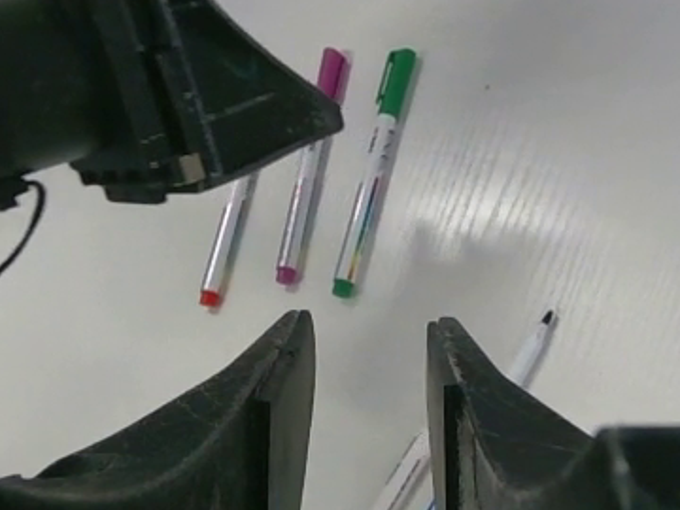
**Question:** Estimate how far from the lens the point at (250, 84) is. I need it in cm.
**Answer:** 28cm

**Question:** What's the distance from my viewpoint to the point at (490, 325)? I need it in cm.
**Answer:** 33cm

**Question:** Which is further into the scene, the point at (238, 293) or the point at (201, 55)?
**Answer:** the point at (238, 293)

